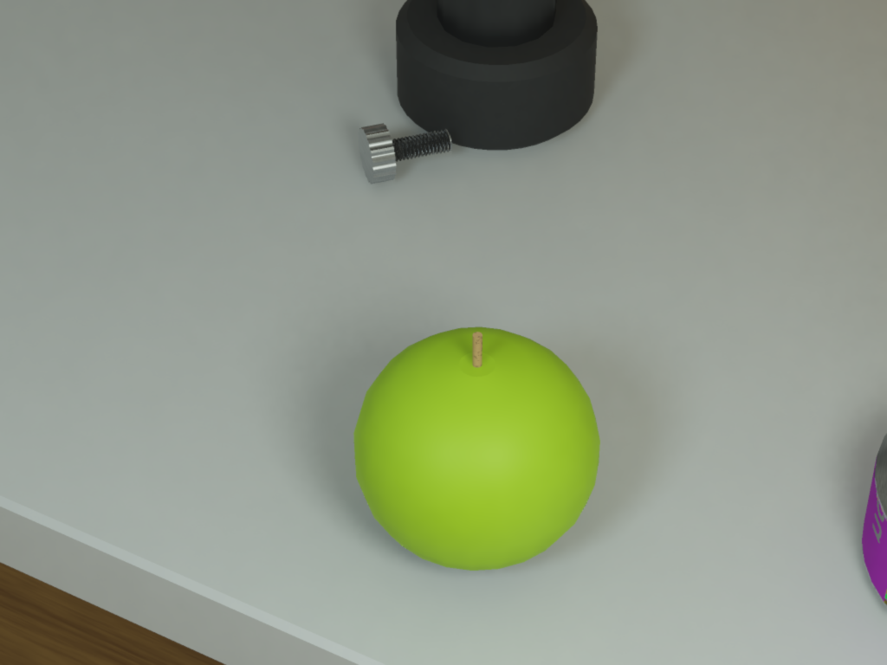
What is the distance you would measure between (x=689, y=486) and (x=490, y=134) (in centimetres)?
16.5

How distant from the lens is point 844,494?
57.8 centimetres

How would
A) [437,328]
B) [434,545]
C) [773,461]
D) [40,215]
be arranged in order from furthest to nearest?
[40,215], [437,328], [773,461], [434,545]

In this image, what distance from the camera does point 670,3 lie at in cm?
76.9

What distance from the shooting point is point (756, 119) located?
71.3 cm

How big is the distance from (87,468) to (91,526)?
2.3 cm

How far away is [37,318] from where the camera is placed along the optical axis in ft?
2.087

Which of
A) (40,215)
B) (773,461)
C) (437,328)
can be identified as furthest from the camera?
(40,215)

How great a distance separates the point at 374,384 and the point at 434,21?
0.195 metres

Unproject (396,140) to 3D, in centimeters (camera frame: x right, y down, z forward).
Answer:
(-1.6, -6.4, 68.3)

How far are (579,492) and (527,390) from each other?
0.031m

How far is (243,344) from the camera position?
2.056 ft

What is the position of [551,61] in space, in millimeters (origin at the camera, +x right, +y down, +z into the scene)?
(36, -90, 681)

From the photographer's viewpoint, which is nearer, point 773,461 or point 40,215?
point 773,461

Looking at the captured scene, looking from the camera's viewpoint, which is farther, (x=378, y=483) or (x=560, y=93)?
(x=560, y=93)

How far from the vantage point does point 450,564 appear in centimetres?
53.8

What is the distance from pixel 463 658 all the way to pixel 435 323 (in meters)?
0.133

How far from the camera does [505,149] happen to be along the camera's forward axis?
2.292 ft

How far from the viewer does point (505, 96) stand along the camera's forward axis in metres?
0.681

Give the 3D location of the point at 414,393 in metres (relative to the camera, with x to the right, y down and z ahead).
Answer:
(-0.007, 0.016, 0.527)

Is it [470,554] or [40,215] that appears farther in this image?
[40,215]

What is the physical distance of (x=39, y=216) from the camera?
0.674 metres

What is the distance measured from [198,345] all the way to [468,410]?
13.5 cm
